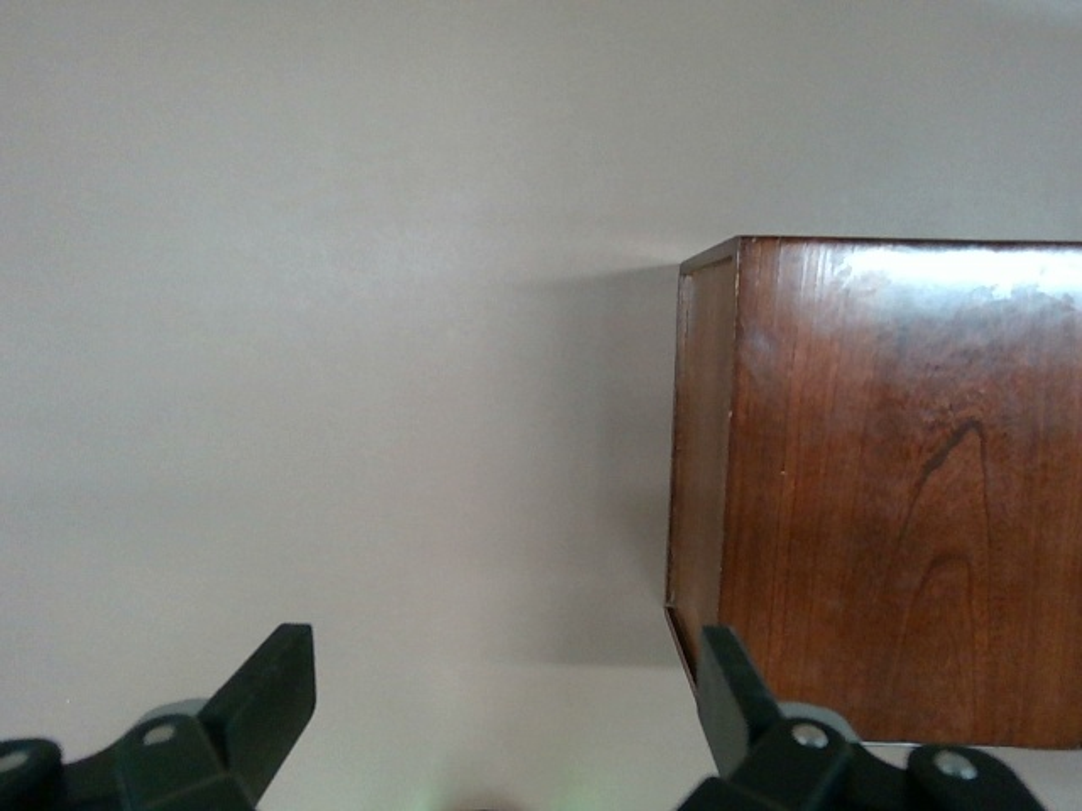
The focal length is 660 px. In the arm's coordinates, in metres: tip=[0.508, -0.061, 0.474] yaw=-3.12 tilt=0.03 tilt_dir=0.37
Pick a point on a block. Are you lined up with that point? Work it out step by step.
Block: pixel (876, 511)
Going straight down, the gripper lands at: (550, 428)
Error right in the image ≈ 0.218 m
Error up in the image ≈ -0.034 m
Image right, in the arm's axes = (cos(yaw), sin(yaw)) = (cos(-3.12), sin(-3.12)) = (-1.000, -0.022)
Image up, in the arm's axes = (-sin(yaw), cos(yaw)) = (0.022, -1.000)
Move = error right × image right + error up × image up = 0.218 × (-1.000, -0.022) + (-0.034) × (0.022, -1.000) = (-0.219, 0.029) m
Target = tip + move = (0.508, -0.061) + (-0.219, 0.029) = (0.289, -0.032) m
Length of the move = √((-0.219)² + 0.029²) = 0.221 m
Lined up (within 0.02 m)? 0.221 ≥ 0.02, so no
